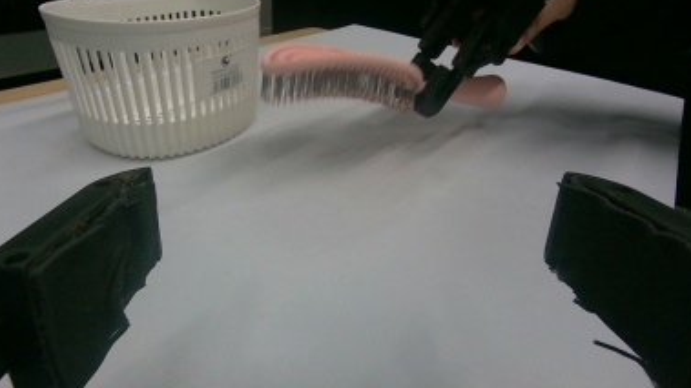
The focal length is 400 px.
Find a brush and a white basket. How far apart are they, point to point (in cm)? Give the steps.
Brush: at (309, 71), depth ≈ 26.1 cm
White basket: at (155, 48), depth ≈ 25.1 cm
Gap across the image ≈ 9.8 cm
Depth gap = 26.1 - 25.1 = 1.0 cm
Straight-line distance = sqrt(gap across the image^2 + depth gap^2) = sqrt(9.8^2 + 1.0^2) = 9.9 cm
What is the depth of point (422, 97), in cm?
30.5
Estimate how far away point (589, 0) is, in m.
0.311
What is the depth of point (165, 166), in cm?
29.2
